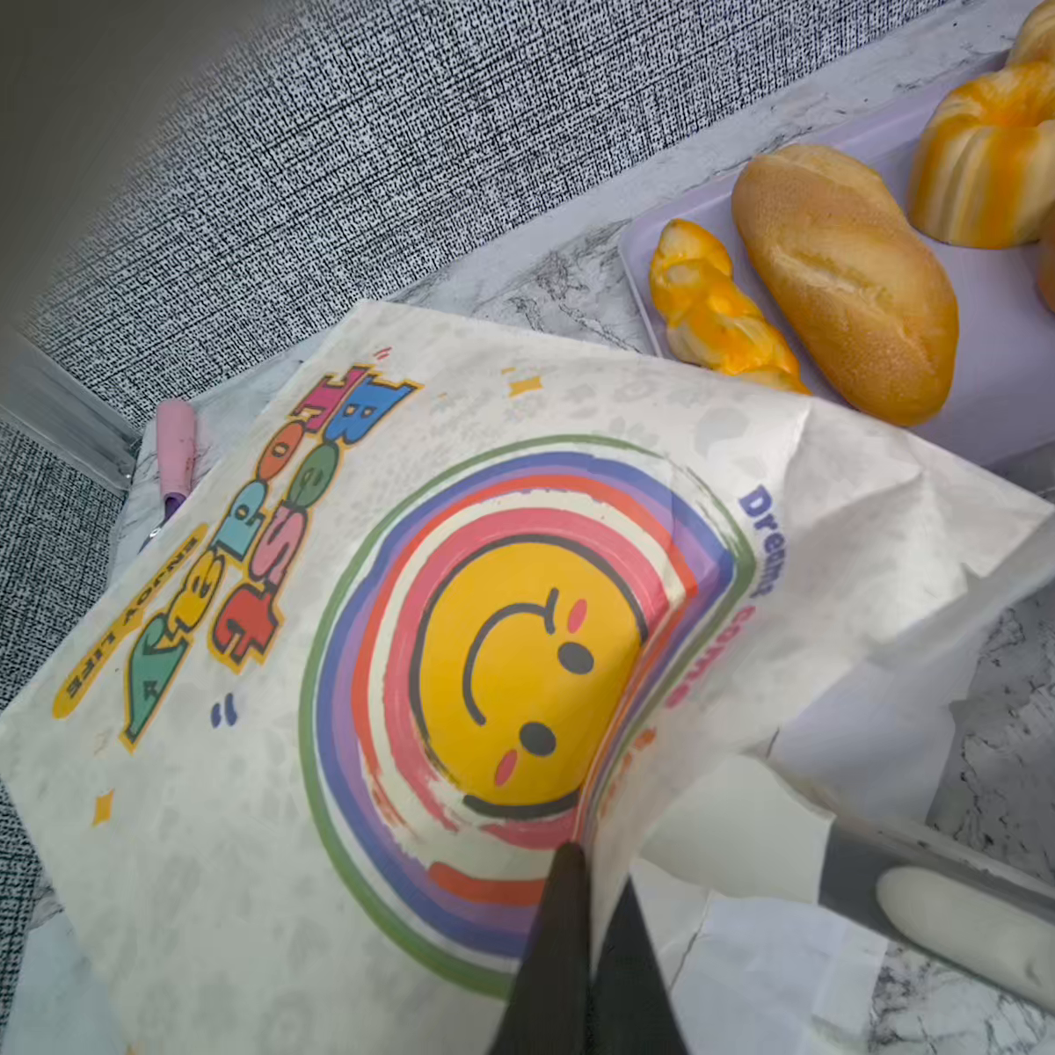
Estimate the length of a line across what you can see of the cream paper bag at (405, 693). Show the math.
Actual size ~ 20.7 cm
Edge pixels: (105, 980), (734, 380)
Size in the image = sqrt((734 - 105)**2 + (980 - 380)**2) = 869 px
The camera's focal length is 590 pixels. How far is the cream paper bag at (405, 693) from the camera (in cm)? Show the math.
Distance from the camera = focal length * actual size / size in the image = 590 * 20.7 / 869 = 14.1 cm
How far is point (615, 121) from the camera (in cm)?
48.4
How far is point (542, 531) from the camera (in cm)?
14.0
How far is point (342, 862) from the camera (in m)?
0.13
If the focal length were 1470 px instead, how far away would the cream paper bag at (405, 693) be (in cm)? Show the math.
Distance from the camera = focal length * actual size / size in the image = 1470 * 20.7 / 869 = 35.0 cm
